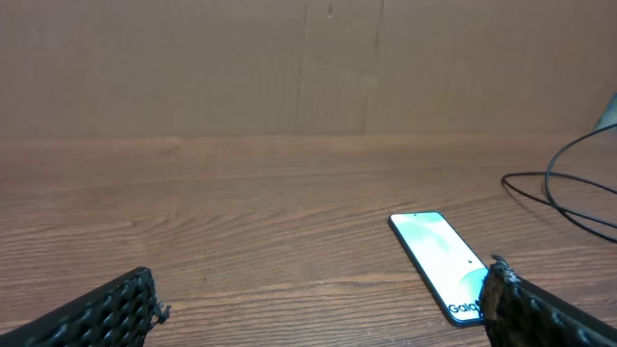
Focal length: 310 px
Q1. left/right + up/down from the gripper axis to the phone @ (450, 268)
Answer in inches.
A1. Shift 5.9 inches to the right and 6.4 inches down.

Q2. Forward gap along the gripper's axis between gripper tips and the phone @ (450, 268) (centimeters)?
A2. 18.3 centimeters or so.

